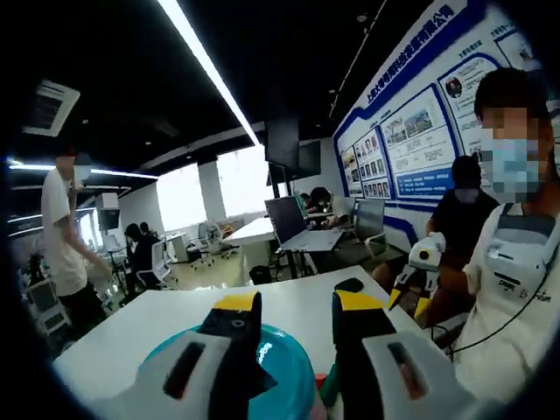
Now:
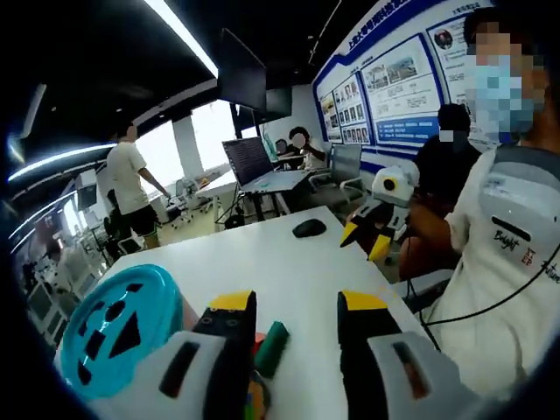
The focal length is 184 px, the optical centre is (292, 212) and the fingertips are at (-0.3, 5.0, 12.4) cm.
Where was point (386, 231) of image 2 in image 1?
[423, 294]
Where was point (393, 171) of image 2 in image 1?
[427, 244]
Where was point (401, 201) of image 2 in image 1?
[432, 267]
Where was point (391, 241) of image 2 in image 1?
[428, 301]
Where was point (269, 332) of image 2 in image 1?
[329, 373]
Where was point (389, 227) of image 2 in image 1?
[426, 290]
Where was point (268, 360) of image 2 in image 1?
[330, 395]
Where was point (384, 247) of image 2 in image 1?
[424, 307]
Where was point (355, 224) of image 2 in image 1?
[398, 290]
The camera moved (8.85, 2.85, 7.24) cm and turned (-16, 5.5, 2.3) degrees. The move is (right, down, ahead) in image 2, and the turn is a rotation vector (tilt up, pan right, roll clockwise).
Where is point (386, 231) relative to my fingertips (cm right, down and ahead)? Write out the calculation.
Match in image 1: (423, 294)
Lens distortion: too large to triangulate
Depth ≈ 27.1 cm
Right of the camera ≈ 15.3 cm
Down from the camera ≈ 3.2 cm
From the fingertips = (right, down, depth) - fingertips = (15.3, 3.2, 27.1) - (-0.3, 5.0, 12.4) = (15.6, -1.8, 14.7) cm
Between the fingers? no
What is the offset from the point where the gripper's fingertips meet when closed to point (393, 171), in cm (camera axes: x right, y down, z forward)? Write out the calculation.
Match in image 1: (427, 244)
Lens distortion: too large to triangulate
Depth ≈ 28.4 cm
Right of the camera ≈ 17.7 cm
Down from the camera ≈ -7.1 cm
From the fingertips = (right, down, depth) - fingertips = (17.7, -7.1, 28.4) - (-0.3, 5.0, 12.4) = (18.0, -12.1, 16.0) cm
Between the fingers? no
